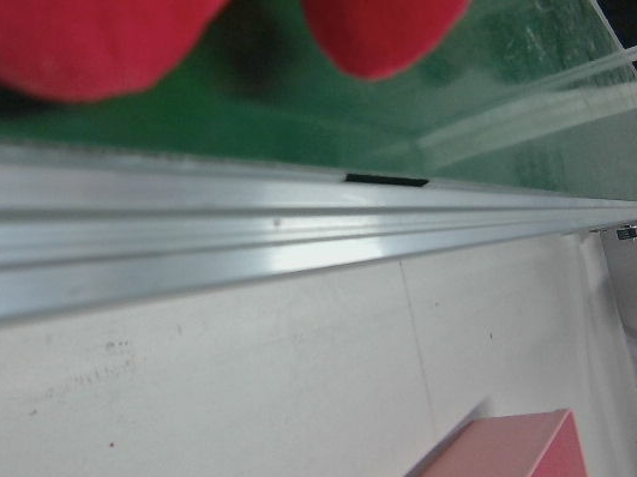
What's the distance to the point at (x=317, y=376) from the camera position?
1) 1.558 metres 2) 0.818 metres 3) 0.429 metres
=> 3
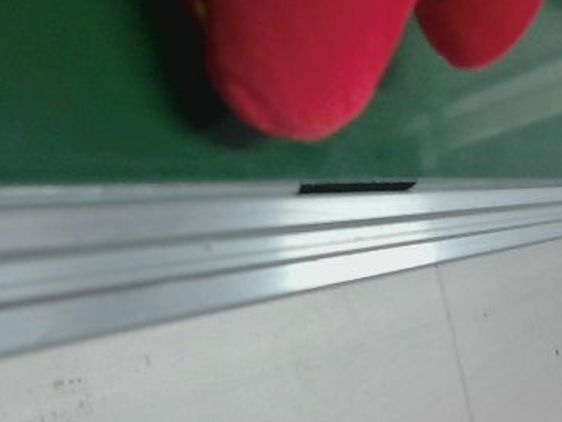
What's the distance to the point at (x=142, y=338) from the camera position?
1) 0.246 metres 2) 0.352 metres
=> 2
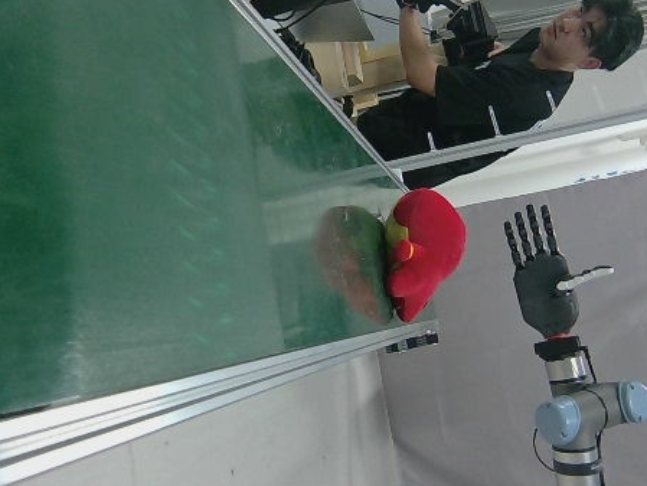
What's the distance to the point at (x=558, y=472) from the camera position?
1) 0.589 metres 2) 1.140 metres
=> 2
